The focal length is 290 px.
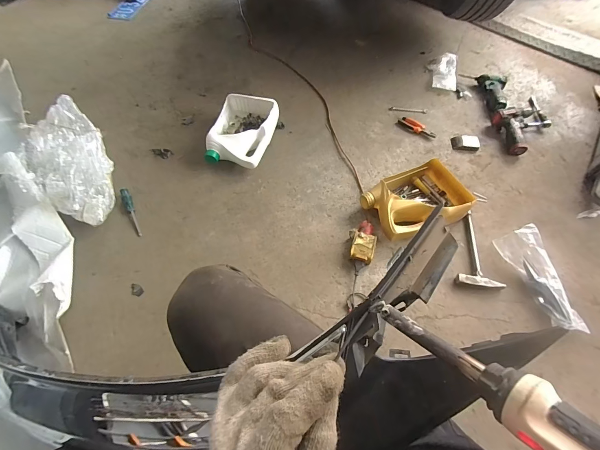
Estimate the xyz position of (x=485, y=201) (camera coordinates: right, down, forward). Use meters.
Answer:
(0.617, -0.078, 0.970)

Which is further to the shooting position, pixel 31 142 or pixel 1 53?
pixel 1 53

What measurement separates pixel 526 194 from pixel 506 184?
0.07m

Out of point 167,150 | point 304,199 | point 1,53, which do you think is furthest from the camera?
point 1,53

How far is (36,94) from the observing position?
126.4 centimetres

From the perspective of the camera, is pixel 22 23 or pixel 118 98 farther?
pixel 22 23

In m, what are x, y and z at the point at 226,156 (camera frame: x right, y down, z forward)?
(-0.256, -0.240, 1.023)

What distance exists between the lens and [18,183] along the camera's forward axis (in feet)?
2.99

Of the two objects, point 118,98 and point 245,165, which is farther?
point 118,98

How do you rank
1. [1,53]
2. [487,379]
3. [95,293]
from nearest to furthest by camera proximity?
[487,379] → [95,293] → [1,53]

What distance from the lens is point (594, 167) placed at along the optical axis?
1.00m

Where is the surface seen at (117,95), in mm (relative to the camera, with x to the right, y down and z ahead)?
(-807, -573, 1291)

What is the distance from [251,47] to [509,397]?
5.562 feet

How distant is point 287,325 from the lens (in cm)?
36.4

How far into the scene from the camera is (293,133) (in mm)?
1148

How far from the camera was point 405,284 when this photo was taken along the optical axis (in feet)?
0.80

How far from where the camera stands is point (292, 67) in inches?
54.87

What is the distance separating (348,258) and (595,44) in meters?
1.72

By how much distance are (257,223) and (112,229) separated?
1.474 feet

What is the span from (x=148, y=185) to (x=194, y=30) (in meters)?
1.08

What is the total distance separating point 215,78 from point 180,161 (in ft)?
1.67

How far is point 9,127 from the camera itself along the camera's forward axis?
1.14 m

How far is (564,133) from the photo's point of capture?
1143mm
